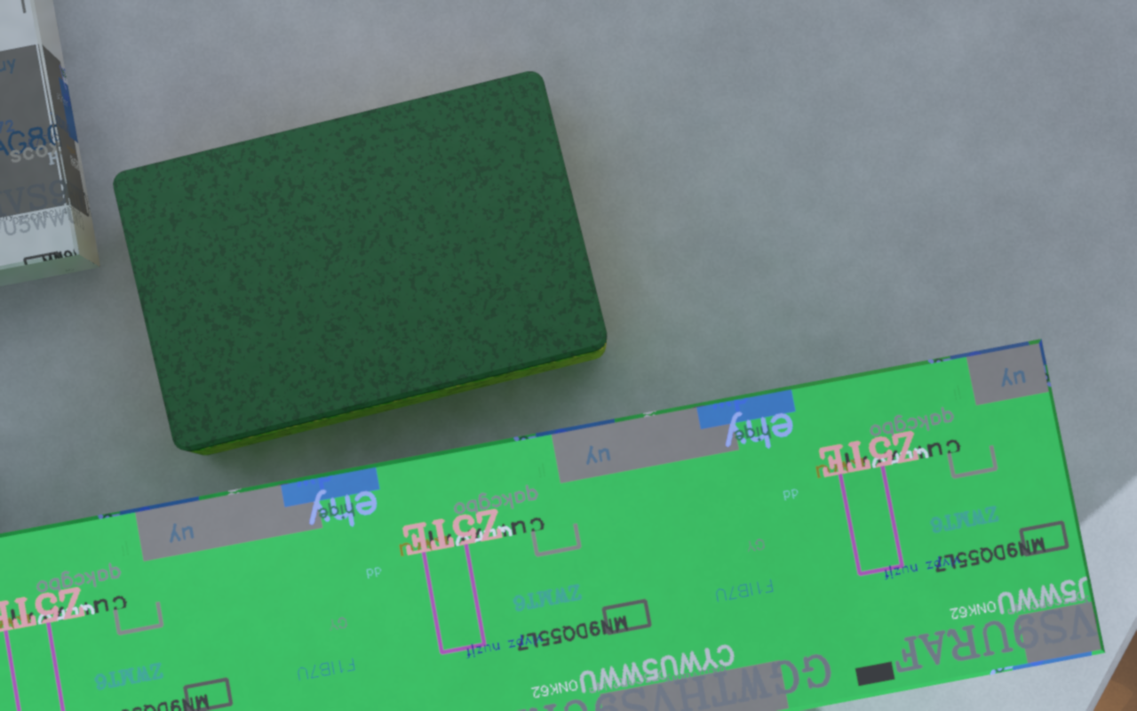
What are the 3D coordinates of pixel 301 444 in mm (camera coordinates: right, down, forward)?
(-65, 22, 598)

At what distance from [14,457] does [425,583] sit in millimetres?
199

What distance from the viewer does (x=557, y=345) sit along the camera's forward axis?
568 millimetres

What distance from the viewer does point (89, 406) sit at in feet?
1.964

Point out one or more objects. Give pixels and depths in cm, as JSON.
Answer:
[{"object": "sponge", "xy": [360, 265], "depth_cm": 56.9}]

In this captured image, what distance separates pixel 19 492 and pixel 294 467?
67 millimetres

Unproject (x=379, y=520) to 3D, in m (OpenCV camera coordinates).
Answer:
(-0.033, 0.029, 0.433)

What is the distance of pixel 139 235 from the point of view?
57.0cm

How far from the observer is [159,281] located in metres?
0.569

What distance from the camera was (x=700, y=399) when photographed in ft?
1.962

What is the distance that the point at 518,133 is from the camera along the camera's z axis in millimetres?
572

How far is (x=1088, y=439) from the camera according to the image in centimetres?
59.7

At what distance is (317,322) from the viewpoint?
1.865ft

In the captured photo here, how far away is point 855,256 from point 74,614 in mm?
241

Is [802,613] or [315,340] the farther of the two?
[315,340]

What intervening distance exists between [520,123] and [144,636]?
185 mm

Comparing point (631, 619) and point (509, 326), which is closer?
point (631, 619)
